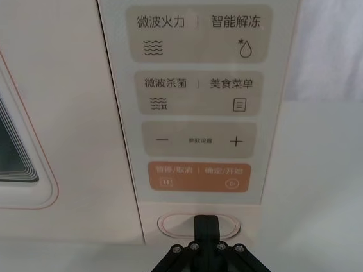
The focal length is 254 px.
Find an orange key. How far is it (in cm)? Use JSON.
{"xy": [199, 177], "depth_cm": 14.7}
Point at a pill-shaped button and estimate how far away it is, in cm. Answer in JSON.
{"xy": [175, 224], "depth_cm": 17.4}
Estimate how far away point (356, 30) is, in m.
0.430
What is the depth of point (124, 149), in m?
0.140
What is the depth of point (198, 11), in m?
0.098
